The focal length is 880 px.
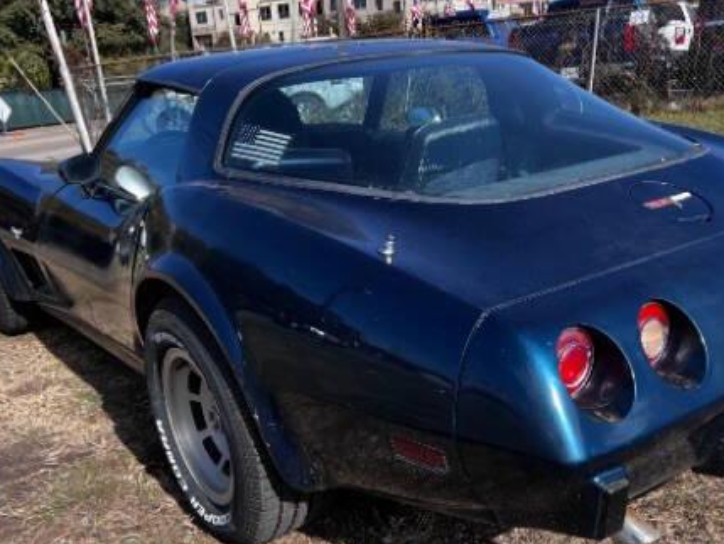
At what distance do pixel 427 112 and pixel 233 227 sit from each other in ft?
2.32

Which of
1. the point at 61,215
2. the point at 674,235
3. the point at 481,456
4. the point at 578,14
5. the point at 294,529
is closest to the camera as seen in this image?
the point at 481,456

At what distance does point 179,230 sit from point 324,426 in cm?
81

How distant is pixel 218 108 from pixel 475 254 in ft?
3.81

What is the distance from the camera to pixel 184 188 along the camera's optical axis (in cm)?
268

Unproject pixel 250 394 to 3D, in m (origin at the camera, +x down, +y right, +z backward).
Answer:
(0.31, -0.28, -2.26)

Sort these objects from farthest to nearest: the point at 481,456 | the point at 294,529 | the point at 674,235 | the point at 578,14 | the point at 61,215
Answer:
1. the point at 578,14
2. the point at 61,215
3. the point at 294,529
4. the point at 674,235
5. the point at 481,456

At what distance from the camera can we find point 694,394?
179 centimetres

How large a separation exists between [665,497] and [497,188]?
1099 mm

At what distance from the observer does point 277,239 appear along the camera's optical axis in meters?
2.19

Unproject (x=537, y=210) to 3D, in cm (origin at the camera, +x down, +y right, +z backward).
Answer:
(-15, 43, -215)

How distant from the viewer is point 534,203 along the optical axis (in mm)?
2189

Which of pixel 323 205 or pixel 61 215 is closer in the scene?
pixel 323 205

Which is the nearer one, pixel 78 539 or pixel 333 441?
pixel 333 441

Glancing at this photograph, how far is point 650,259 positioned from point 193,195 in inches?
52.4

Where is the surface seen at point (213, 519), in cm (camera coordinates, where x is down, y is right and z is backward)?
(74, -44, -264)

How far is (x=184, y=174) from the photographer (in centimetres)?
277

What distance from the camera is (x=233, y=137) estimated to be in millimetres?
2701

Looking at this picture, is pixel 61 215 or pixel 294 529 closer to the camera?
pixel 294 529

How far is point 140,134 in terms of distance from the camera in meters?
3.35

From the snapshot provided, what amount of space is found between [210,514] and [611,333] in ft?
4.81

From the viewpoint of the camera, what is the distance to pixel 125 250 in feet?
9.81

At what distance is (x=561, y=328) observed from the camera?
1.70m
